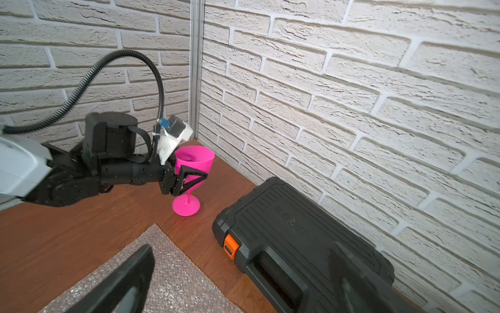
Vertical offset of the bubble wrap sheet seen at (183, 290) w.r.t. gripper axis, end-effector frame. 12.3 inches down
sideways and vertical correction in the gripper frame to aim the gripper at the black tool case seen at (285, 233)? 4.2 inches right; 10.4 inches down
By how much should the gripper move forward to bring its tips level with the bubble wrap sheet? 5.7 inches
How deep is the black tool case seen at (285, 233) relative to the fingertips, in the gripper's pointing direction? 9.5 inches
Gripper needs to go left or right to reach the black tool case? Right
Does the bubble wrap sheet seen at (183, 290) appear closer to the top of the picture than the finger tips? No
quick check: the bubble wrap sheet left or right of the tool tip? Left
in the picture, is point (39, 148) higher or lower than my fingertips Higher
